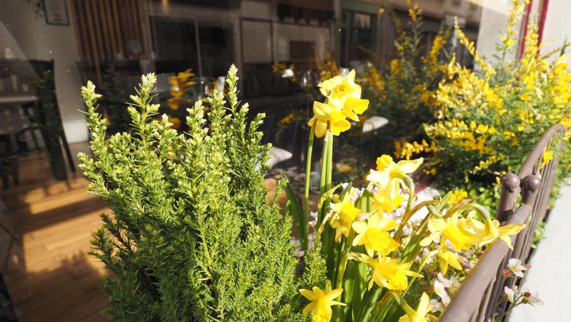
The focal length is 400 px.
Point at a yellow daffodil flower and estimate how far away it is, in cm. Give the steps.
Pixel: (338, 105)
Opposite edges: (318, 136), (354, 71)
Span in pixels = √((354 - 318)² + (136 - 71)²) = 74 px
Actual span ≈ 8.0 cm
Distance from the camera = focal length × actual span / span in pixels = 400 × 8.0 / 74 = 43.2 cm
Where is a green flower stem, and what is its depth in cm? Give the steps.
Pixel: (307, 181)
Opposite edges: (305, 249), (314, 124)
Span in pixels = √((314 - 305)² + (249 - 124)²) = 125 px
Actual span ≈ 15.4 cm
Distance from the camera = focal length × actual span / span in pixels = 400 × 15.4 / 125 = 49.3 cm
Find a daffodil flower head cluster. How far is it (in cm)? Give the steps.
Pixel: (465, 232)
Opposite edges: (419, 243), (524, 224)
Span in pixels = √((524 - 419)² + (243 - 224)²) = 107 px
Actual span ≈ 10.0 cm
Distance from the camera = focal length × actual span / span in pixels = 400 × 10.0 / 107 = 37.4 cm
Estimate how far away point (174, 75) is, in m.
0.60
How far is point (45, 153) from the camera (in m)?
0.50
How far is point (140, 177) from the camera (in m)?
0.34
